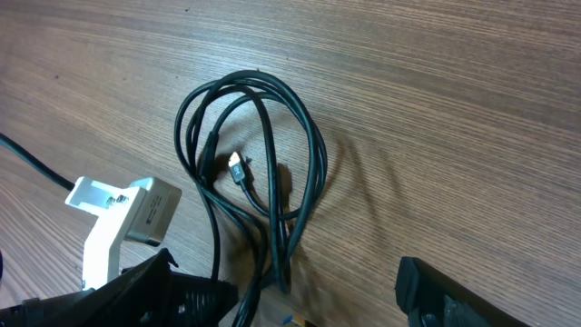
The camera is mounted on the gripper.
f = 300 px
how far left-right is the white bracket at pixel x=117, y=218 relative to the hand
[A] left 10.6 cm
[B] right 10.6 cm
[A] left 10.6 cm
How far away is the silvery plug at pixel x=237, y=171 from the hand's fingertips?
[A] 19.2 cm
[B] 11.1 cm
[C] 33.0 cm
[D] 6.5 cm
[A] 19.2 cm
At what distance from the camera does the white bracket at pixel x=117, y=218 appear?
[A] 18.1 cm
[B] 12.1 cm
[A] 18.1 cm
